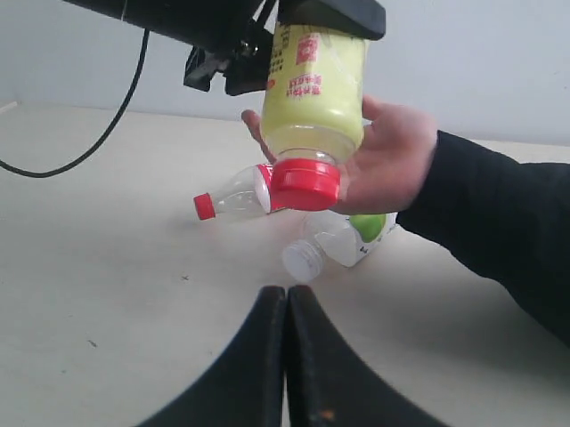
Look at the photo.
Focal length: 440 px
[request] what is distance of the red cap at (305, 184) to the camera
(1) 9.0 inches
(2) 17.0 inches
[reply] 1
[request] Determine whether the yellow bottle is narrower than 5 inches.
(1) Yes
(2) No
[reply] 1
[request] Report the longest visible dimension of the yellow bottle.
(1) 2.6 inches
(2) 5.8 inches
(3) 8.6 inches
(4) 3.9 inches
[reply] 4
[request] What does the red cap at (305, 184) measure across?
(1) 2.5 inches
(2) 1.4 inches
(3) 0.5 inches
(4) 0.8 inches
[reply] 2
